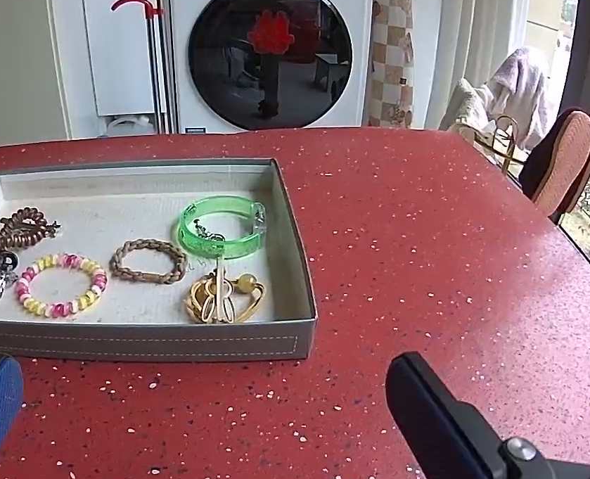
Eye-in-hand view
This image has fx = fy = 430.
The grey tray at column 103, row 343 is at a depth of 23 cm.
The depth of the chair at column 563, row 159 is 72 cm.
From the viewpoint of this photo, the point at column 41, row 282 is 29 cm away.
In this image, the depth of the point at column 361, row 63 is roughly 128 cm.
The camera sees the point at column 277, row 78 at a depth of 126 cm.
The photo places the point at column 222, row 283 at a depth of 29 cm.
